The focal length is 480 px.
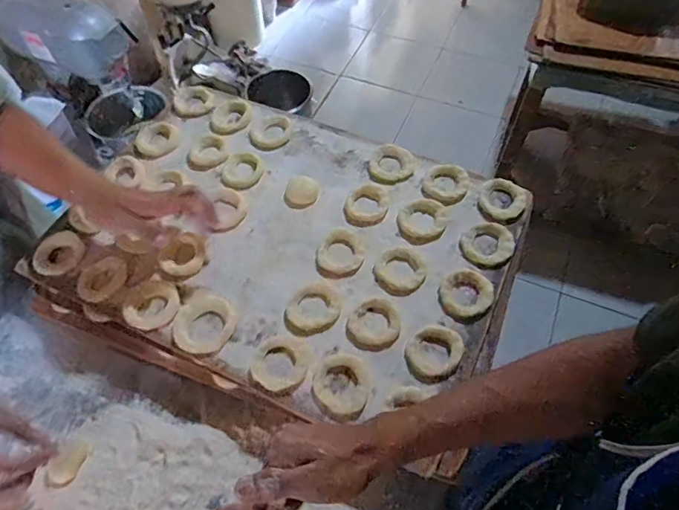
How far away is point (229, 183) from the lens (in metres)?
0.71

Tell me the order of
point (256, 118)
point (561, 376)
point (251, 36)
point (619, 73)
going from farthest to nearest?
point (251, 36) > point (619, 73) > point (256, 118) > point (561, 376)

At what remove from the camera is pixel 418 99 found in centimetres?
219.1

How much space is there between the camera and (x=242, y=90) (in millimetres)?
2084

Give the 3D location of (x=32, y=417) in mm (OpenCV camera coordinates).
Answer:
(-375, 198, 589)

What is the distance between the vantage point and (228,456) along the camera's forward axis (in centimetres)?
56.3

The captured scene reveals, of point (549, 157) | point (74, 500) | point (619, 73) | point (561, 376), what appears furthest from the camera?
point (549, 157)

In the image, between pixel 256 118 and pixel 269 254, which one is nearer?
pixel 269 254

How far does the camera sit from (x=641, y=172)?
151.2 cm

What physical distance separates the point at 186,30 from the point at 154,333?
5.384 feet

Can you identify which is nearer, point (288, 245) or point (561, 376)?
point (561, 376)

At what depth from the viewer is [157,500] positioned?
0.53m

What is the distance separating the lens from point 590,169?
154.4 cm

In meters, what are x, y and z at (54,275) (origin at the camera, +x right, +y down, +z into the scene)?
(-0.373, 0.027, 0.631)

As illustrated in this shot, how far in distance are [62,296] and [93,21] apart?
1.10 metres

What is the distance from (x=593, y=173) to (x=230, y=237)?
1338 millimetres

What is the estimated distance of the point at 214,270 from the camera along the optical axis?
628 millimetres

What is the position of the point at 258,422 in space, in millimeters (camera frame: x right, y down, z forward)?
(-98, 201, 578)

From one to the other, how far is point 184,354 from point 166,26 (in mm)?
1649

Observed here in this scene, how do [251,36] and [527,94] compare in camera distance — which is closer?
[527,94]

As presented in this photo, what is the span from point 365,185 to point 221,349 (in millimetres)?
298

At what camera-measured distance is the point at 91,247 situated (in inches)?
25.61

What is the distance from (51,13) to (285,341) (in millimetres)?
1314
